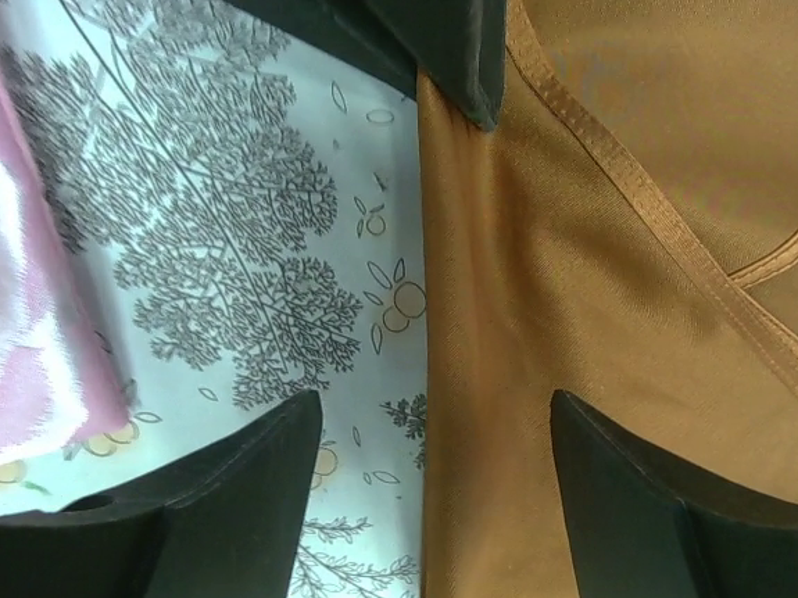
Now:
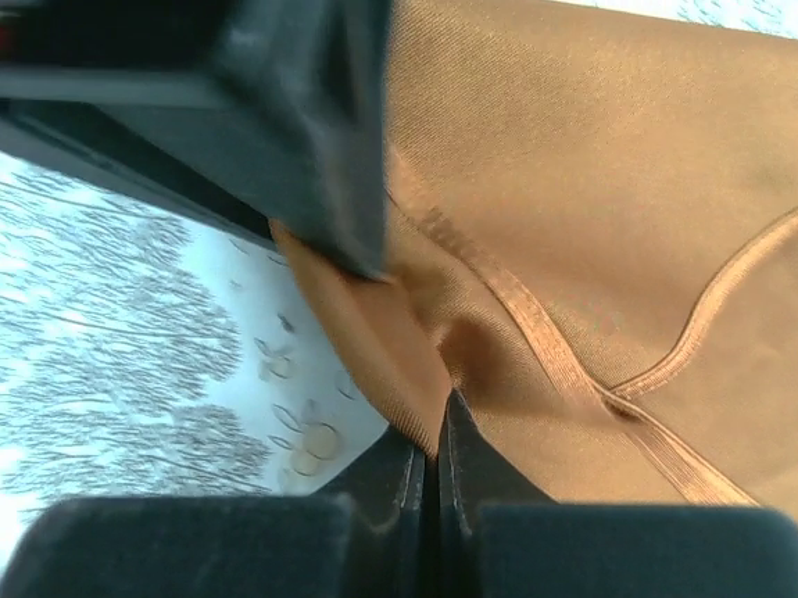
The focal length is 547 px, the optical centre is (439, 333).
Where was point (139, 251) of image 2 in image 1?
[253, 108]
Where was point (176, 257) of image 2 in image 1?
[285, 114]
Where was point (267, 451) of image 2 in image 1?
[357, 304]
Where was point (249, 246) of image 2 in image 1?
[350, 104]
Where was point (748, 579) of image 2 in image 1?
on the gripper
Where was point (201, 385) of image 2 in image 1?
[304, 237]
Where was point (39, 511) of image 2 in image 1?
[166, 345]
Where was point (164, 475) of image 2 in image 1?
[270, 320]
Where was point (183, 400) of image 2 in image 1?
[288, 251]
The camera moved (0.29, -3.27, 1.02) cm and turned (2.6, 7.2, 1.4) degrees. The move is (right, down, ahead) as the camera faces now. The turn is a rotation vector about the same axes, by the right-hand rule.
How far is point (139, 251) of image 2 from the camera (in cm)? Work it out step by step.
In image 1: (253, 108)
Lens distortion: small
Without the rotation = (253, 108) rotated by (-2.6, -7.2, -1.4) degrees = (171, 131)
Disparity in y = 131 - 251 = -120 px
Pixels from centre = 131 - 333 = -202 px
Depth = (focal length · move down - pixels from centre · move ahead) / disparity = (547 · (-3.27) - (-202) · 1.02) / (-120) = (-1788.69 - (-206.04)) / (-120) = -1582.65 / (-120) = 13.2 cm
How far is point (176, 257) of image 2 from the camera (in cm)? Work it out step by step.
In image 1: (285, 114)
Lens distortion: small
Without the rotation = (285, 114) rotated by (-2.6, -7.2, -1.4) degrees = (206, 138)
Disparity in y = 138 - 257 = -119 px
Pixels from centre = 138 - 333 = -195 px
Depth = (focal length · move down - pixels from centre · move ahead) / disparity = (547 · (-3.27) - (-195) · 1.02) / (-119) = (-1788.69 - (-198.9)) / (-119) = -1589.79 / (-119) = 13.4 cm
